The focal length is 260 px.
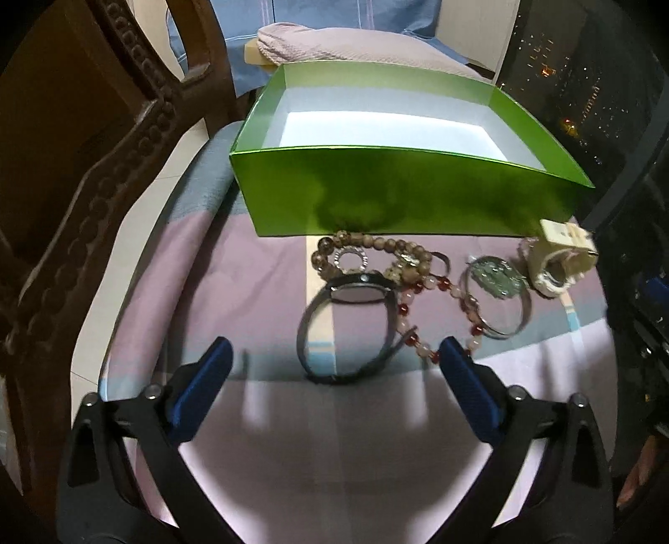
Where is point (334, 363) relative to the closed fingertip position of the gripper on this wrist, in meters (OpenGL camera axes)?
(0.000, -0.018, -0.003)

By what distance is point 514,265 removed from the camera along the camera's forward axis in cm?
16.7

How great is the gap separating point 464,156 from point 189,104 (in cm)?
19.8

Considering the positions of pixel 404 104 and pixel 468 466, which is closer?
pixel 468 466

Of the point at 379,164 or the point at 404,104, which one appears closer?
the point at 379,164

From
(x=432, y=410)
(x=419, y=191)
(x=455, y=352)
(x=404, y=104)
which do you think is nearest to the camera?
(x=455, y=352)

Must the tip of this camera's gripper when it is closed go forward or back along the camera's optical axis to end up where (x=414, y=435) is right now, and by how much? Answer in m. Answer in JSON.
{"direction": "back", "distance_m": 0.020}

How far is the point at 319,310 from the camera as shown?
0.490ft

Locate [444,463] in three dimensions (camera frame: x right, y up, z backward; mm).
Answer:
(60, -108, -100)

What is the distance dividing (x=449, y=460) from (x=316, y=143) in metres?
0.278

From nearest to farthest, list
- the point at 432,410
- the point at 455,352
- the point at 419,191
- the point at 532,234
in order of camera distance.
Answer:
1. the point at 455,352
2. the point at 432,410
3. the point at 419,191
4. the point at 532,234

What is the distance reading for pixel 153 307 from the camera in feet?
0.373

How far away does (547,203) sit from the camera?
142 mm

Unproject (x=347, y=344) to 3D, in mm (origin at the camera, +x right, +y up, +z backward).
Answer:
(7, -44, -139)

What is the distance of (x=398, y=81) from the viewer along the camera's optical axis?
0.785 ft

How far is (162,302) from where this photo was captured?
11.9 cm

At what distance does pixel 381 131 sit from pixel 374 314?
8.16 inches

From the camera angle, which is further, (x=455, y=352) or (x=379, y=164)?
(x=379, y=164)

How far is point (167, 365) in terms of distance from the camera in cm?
12.1

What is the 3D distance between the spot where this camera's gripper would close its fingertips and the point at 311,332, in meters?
0.018

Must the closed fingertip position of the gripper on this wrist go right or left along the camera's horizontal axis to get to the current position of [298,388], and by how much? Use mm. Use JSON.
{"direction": "left", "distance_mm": 19}

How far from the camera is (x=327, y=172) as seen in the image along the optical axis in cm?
13.1

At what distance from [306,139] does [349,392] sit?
0.232m

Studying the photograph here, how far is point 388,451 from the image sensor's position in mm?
107

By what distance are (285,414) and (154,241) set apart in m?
0.137

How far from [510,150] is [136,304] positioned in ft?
1.234

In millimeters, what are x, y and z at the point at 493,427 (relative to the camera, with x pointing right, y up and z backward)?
(49, -50, -56)
